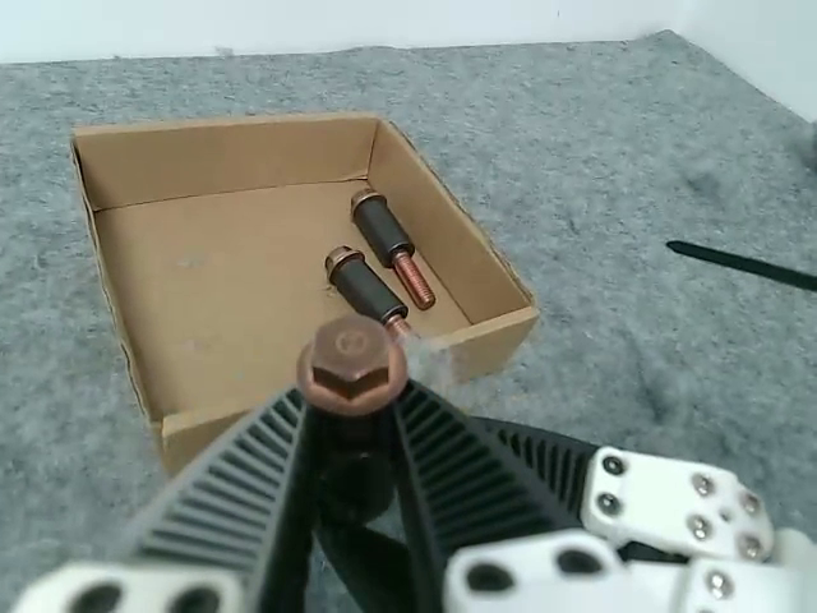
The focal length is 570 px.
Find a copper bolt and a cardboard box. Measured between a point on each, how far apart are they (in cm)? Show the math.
Copper bolt: pixel (352, 370), depth ≈ 10.3 cm
Cardboard box: pixel (217, 217), depth ≈ 28.6 cm
Difference in the image plane ≈ 10.2 cm
Depth difference = 28.6 − 10.3 = 18.3 cm
Distance = √(difference in the image plane² + depth difference²) = √(10.2² + 18.3²) = 21.0 cm
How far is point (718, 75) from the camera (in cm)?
59.9
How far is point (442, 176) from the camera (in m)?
0.361
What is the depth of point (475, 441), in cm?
9.6
